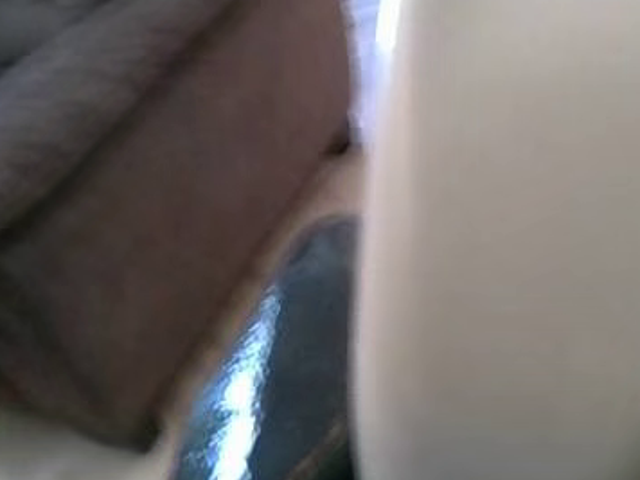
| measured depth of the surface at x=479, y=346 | 7 centimetres. |
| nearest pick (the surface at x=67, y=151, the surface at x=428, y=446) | The surface at x=428, y=446. |
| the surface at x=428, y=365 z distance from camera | 7 centimetres. |
